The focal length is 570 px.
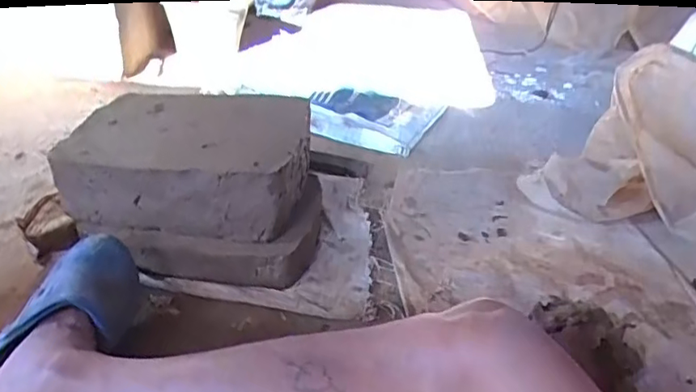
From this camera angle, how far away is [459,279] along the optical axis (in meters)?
0.810

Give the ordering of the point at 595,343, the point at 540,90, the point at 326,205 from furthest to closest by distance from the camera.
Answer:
the point at 540,90 > the point at 326,205 > the point at 595,343

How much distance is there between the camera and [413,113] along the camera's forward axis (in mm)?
1227

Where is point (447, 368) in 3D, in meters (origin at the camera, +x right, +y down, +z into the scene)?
(0.076, 0.132, 0.439)

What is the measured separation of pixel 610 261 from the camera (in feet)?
2.885

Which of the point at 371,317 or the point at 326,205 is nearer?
the point at 371,317

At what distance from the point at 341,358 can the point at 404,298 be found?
0.307 m

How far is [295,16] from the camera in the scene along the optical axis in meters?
2.046

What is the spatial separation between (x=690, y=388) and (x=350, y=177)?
57.7 cm

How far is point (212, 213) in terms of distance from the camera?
2.375ft

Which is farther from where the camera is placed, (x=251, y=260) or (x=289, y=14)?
(x=289, y=14)

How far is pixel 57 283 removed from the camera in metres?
0.608

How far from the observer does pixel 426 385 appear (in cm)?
44.0

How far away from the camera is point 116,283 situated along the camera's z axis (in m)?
0.677

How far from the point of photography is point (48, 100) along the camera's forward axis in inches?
50.62

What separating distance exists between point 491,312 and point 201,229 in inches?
16.27

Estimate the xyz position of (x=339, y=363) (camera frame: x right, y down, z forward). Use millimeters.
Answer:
(-7, 139, 475)

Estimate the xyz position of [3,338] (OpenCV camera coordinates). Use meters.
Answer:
(-0.327, 0.135, 0.544)

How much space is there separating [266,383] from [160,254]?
0.340 metres

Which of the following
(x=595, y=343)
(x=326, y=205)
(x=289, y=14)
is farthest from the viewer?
(x=289, y=14)

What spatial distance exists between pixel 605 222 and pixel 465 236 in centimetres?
23.5

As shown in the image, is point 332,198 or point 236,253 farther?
point 332,198

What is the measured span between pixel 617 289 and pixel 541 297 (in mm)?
125
